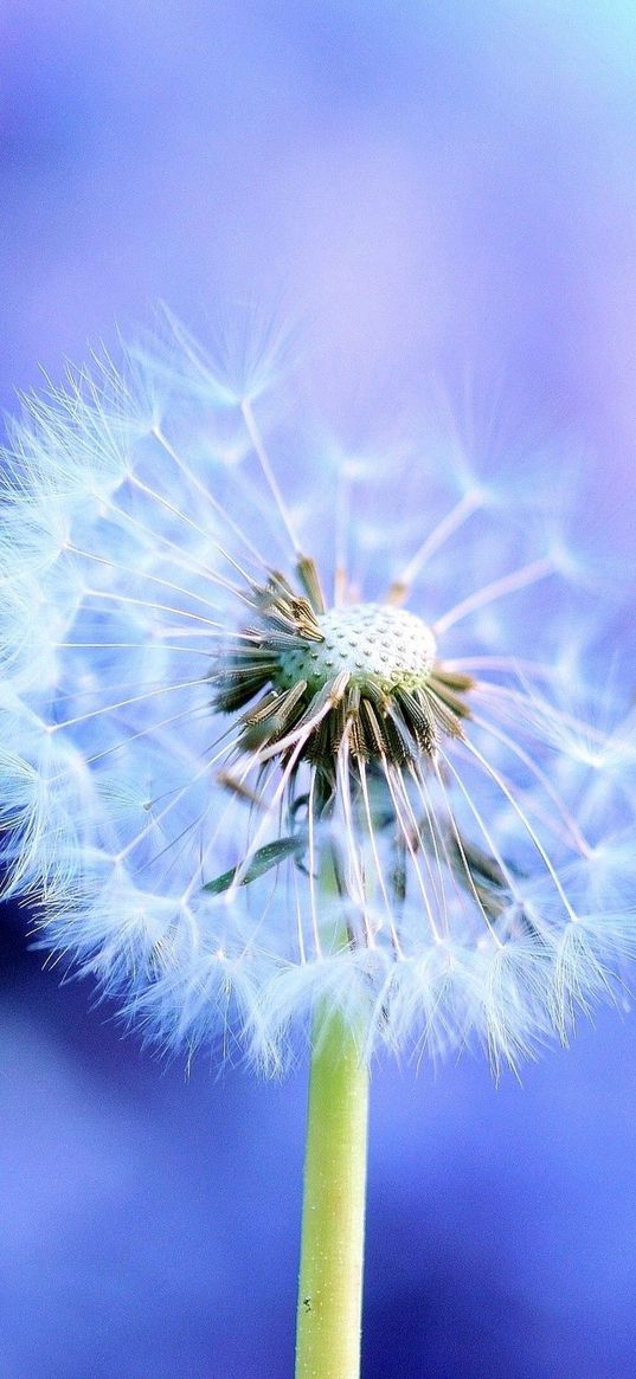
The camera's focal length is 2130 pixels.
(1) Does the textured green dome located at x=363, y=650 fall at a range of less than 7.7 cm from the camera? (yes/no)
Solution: No.
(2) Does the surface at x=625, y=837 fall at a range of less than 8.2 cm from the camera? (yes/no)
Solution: No.
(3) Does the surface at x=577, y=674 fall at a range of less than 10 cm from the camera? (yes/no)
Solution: No.
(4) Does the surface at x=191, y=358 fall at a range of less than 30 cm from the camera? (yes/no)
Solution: Yes.
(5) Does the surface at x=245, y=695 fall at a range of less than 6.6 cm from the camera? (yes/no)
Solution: No.
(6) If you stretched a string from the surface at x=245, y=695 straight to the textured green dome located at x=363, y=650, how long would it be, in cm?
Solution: Approximately 1.0 cm.
